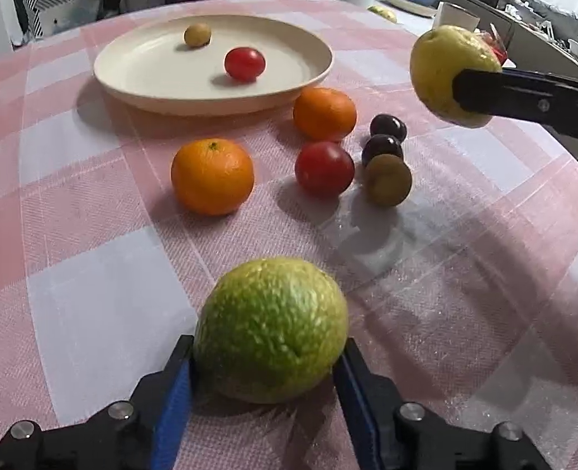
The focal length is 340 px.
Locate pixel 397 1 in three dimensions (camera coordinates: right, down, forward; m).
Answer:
(0.380, -0.792, 0.926)

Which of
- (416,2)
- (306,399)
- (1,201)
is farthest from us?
(416,2)

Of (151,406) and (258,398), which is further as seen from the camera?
(258,398)

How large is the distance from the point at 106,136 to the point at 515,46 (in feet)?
4.35

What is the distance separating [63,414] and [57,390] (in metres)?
0.01

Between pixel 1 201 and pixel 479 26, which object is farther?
pixel 479 26

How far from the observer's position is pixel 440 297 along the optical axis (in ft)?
0.52

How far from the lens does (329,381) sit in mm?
125

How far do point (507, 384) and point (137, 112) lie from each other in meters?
0.28

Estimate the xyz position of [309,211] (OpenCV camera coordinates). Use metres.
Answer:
(0.011, -0.012, 0.179)

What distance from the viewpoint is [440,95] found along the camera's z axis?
134 millimetres

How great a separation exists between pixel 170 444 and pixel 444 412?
0.364ft

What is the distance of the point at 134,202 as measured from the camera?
0.552ft

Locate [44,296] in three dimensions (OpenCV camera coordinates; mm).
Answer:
(-112, 27, 127)

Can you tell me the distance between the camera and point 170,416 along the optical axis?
76mm

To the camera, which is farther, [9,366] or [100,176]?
[100,176]

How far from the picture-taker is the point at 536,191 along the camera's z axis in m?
0.23

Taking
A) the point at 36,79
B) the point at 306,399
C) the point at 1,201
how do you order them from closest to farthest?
the point at 306,399 → the point at 1,201 → the point at 36,79

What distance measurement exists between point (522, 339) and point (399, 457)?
130 mm

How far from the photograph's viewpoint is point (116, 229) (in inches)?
6.13

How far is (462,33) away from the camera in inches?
4.89

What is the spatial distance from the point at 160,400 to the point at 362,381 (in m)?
0.06

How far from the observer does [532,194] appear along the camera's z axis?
0.23 m
